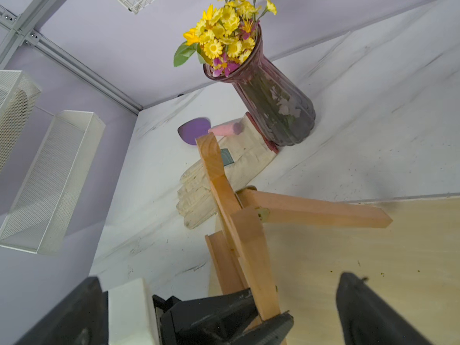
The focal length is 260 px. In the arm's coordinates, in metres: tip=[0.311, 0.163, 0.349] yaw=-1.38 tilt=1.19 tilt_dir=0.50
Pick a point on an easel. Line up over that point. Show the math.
Easel: at (247, 243)
Where the gripper would land: (385, 325)
Gap right in the image ≈ -0.013 m
Gap up in the image ≈ 0.026 m
Image right, in the arm's axes = (cos(yaw), sin(yaw)) = (cos(-1.38), sin(-1.38)) = (0.190, -0.982)
Image up, in the arm's axes = (-sin(yaw), cos(yaw)) = (0.982, 0.190)
Move = gap right × image right + gap up × image up = -0.013 × (0.190, -0.982) + 0.026 × (0.982, 0.190) = (0.023, 0.018) m
Goal = tip + move = (0.311, 0.163) + (0.023, 0.018) = (0.334, 0.181) m
Distance to move = √(0.023² + 0.018²) = 0.029 m
Lined up before moving (within 0.02 m)? 0.029 ≥ 0.02, so no
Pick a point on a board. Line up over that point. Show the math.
Board: at (451, 275)
Where the gripper would land: (385, 325)
Gap right in the image ≈ 0.082 m
Gap up in the image ≈ 0.042 m
Image right, in the arm's axes = (cos(yaw), sin(yaw)) = (cos(-1.38), sin(-1.38)) = (0.190, -0.982)
Image up, in the arm's axes = (-sin(yaw), cos(yaw)) = (0.982, 0.190)
Move = gap right × image right + gap up × image up = 0.082 × (0.190, -0.982) + 0.042 × (0.982, 0.190) = (0.057, -0.073) m
Goal = tip + move = (0.311, 0.163) + (0.057, -0.073) = (0.368, 0.090) m
Distance to move = √(0.057² + (-0.073)²) = 0.093 m
Lined up before moving (within 0.02 m)? 0.093 ≥ 0.02, so no
